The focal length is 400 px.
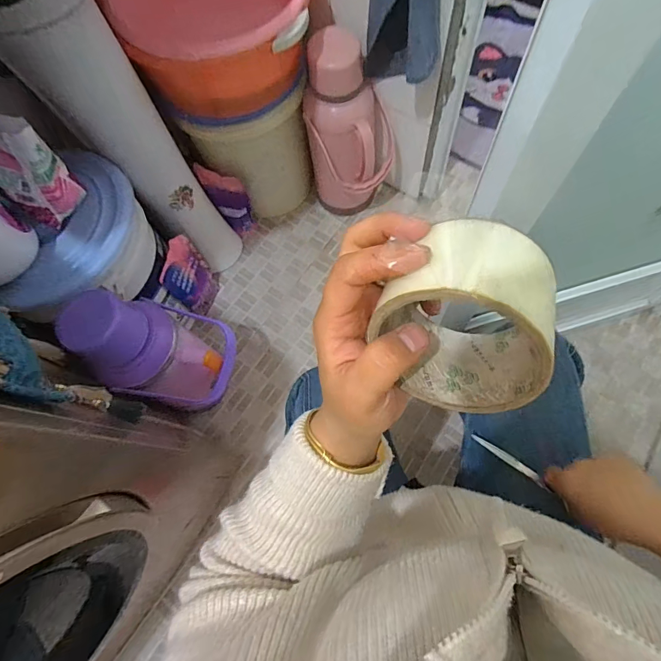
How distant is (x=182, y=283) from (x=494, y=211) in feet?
2.40

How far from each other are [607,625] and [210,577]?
0.25 meters

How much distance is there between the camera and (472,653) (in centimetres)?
14.8

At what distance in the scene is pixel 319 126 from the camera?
0.85 m

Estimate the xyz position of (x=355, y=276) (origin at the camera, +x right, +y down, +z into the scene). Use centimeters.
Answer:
(1.2, -2.6, 18.9)

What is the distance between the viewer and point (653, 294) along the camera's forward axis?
813mm

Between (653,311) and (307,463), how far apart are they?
3.332 ft

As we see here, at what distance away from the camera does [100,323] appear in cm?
60.4

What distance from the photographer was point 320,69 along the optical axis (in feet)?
2.36

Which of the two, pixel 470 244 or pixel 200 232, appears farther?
pixel 200 232

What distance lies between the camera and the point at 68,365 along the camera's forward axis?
1.982 ft

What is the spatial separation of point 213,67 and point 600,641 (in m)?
0.83

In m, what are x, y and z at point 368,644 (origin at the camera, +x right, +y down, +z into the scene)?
(0.017, 0.140, 0.177)

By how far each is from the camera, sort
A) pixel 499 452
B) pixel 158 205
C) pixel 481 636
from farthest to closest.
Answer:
pixel 158 205 > pixel 499 452 > pixel 481 636

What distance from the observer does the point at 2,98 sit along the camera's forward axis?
0.60 m

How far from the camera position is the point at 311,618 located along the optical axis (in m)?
0.22

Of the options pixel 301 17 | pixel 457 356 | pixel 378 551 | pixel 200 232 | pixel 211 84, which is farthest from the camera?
pixel 200 232

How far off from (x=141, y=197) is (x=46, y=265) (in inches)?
8.87

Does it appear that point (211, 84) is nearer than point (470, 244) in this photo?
No

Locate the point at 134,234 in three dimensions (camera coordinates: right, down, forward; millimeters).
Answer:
(-345, -171, 723)

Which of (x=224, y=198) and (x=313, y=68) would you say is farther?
(x=224, y=198)

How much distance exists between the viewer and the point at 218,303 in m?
1.01

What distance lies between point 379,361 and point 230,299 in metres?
0.88
